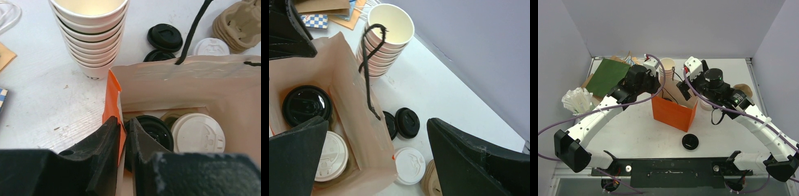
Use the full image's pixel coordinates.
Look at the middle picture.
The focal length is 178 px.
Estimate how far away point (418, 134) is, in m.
0.524
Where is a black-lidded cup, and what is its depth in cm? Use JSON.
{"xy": [305, 105], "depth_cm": 32.3}
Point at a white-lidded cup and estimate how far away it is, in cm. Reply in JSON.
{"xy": [330, 157], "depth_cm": 31.9}
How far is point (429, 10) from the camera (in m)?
0.566
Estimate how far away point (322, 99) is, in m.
0.337
